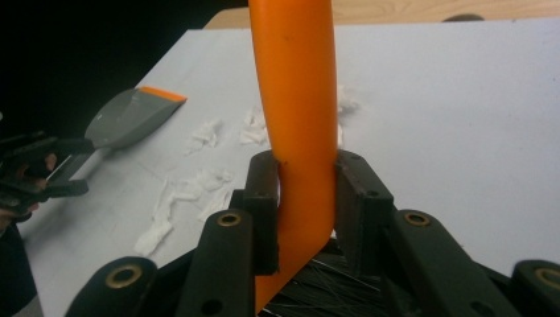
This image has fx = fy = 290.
Query: Find the depth of the brush handle at pixel (297, 119). It may not be in the frame, in which case answer 'absent'.
Result: Approximately 0.088 m
